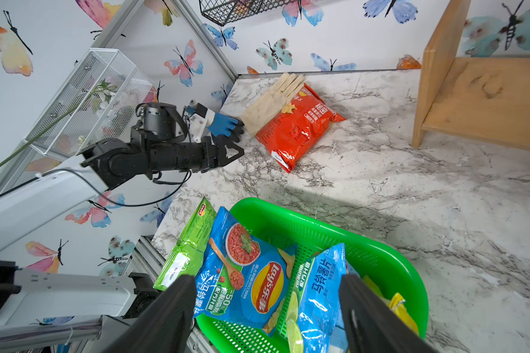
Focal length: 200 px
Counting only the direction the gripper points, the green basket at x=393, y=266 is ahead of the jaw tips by 14.4 cm.
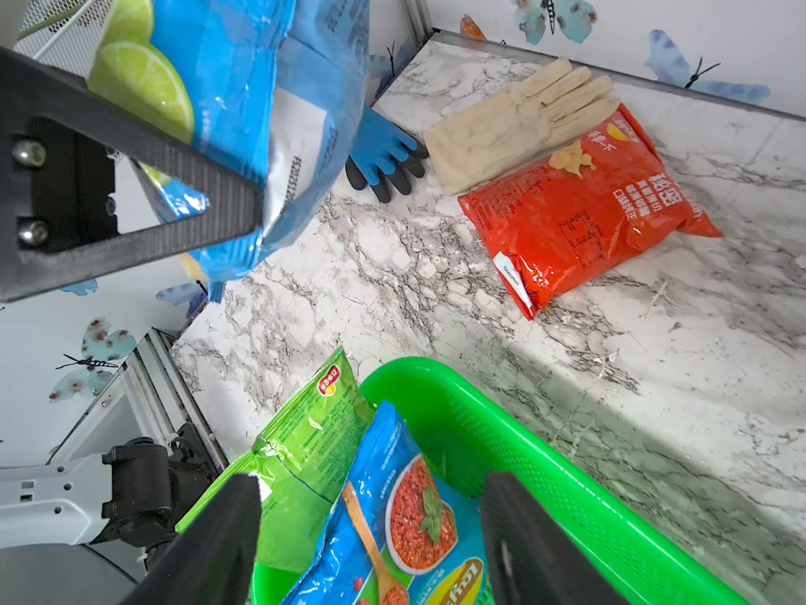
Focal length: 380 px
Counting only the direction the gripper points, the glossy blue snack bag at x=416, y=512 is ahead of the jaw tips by 9.2 cm.
